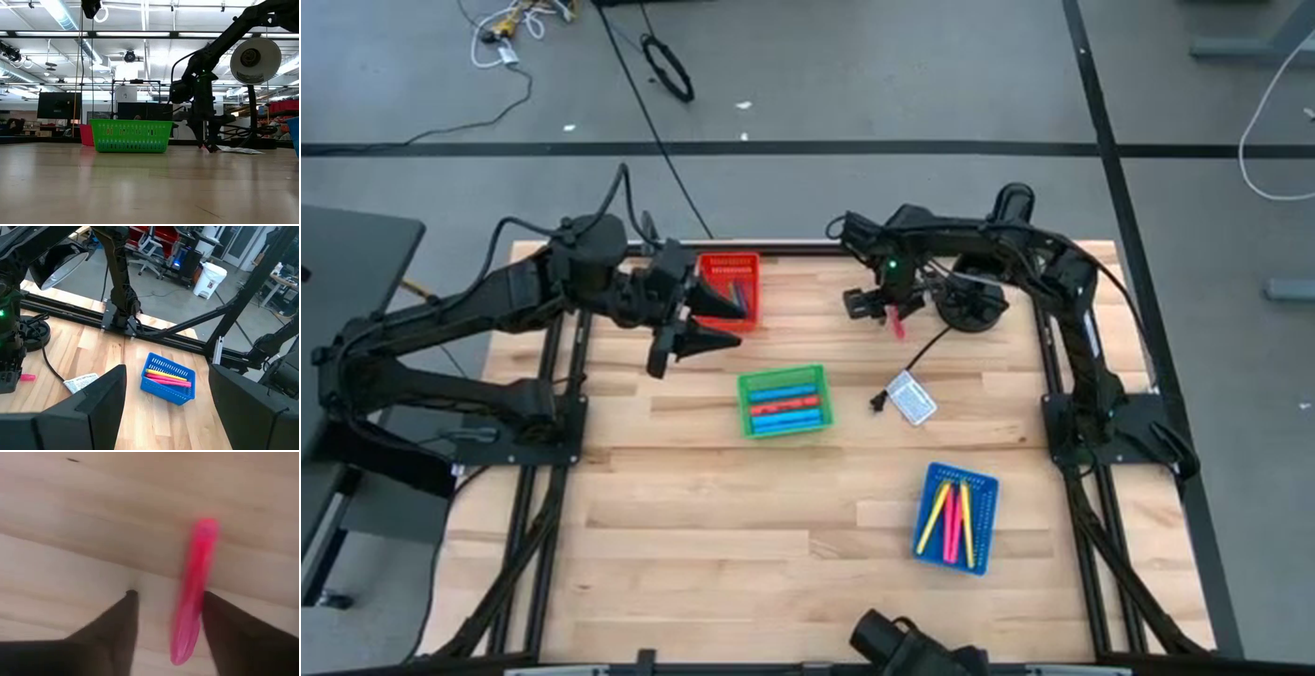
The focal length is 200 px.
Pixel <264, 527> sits 3.5 in from the camera.
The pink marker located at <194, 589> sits 4.0 in from the camera.
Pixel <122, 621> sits 2.7 in from the camera.
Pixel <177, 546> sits 3.8 in from the camera.
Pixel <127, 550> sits 3.8 in from the camera.
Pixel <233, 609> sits 3.2 in from the camera.
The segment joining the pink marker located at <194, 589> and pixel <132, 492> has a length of 2.2 in.
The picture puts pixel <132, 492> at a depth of 3.4 in.
